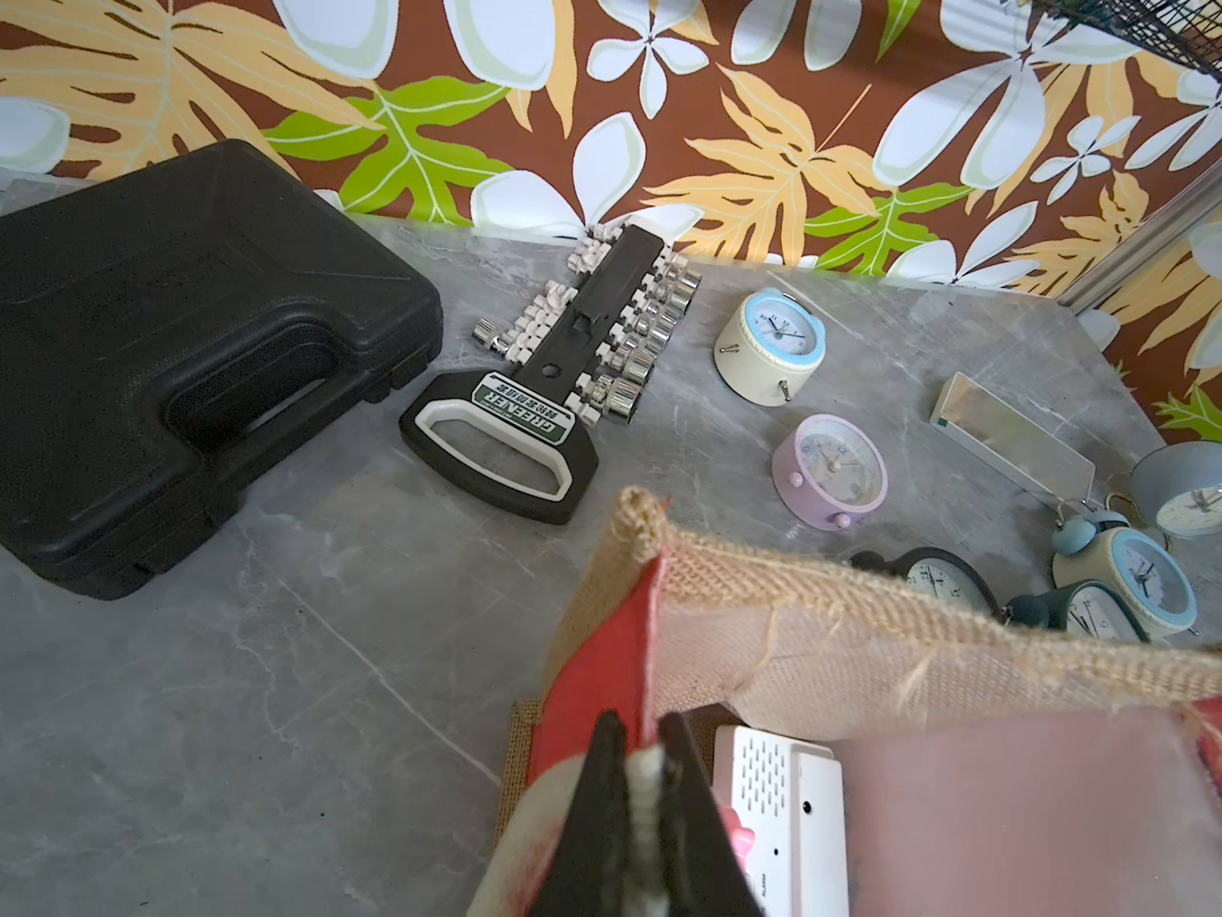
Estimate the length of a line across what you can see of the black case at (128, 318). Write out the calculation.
True span ≈ 18.6 cm
Edges: (40, 205), (253, 478)
Apparent span = √((253 - 40)² + (478 - 205)²) = 346 px
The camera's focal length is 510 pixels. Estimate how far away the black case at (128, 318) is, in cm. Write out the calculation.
Distance from the camera = focal length · true span / apparent span = 510 · 18.6 / 346 = 27.4 cm
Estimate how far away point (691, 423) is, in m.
0.42
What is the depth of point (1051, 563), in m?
0.47
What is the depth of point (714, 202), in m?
0.52
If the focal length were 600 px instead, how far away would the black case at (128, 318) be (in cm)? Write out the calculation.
Distance from the camera = focal length · true span / apparent span = 600 · 18.6 / 346 = 32.3 cm
